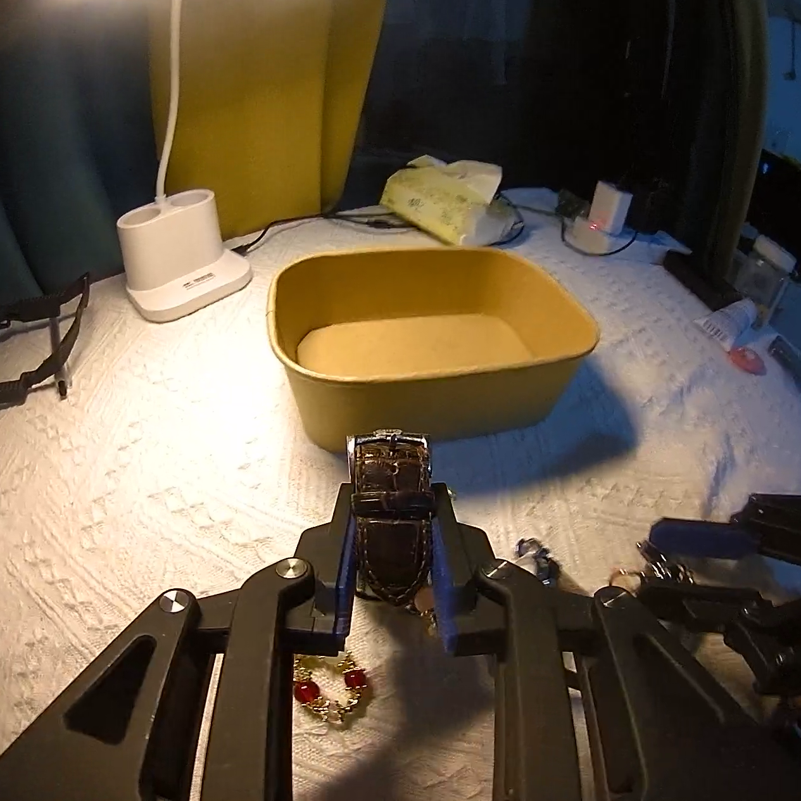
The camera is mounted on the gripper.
From where this photo was taken, how far away is the white desk lamp at 180,268?
(A) 28.0 cm (B) 18.0 cm
-> (A) 28.0 cm
Check whether the width of the wristwatch at 391,462 is under 5 cm.
(A) No (B) Yes
-> (B) Yes
What's the depth to the wristwatch at 391,462?
(A) 20.7 cm (B) 39.4 cm (C) 5.8 cm (D) 10.9 cm
-> (D) 10.9 cm
camera to the tan tray at 447,342 distance pls
(A) 15.5 cm (B) 9.7 cm (C) 6.1 cm (D) 24.8 cm
-> (D) 24.8 cm
